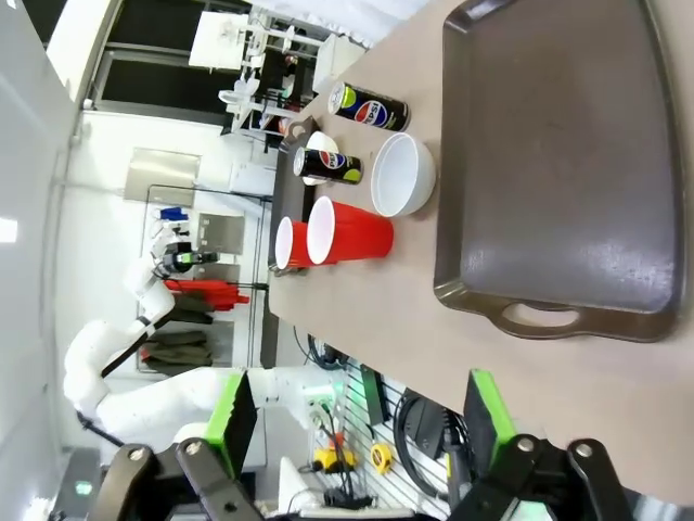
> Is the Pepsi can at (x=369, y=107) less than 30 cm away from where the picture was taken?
No
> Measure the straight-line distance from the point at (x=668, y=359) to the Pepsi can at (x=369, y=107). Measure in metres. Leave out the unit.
0.479
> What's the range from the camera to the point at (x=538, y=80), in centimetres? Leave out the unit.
34.0
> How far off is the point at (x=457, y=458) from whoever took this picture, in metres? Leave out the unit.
0.552
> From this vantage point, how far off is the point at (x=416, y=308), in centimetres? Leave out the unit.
52.1
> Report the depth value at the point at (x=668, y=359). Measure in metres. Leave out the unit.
0.219
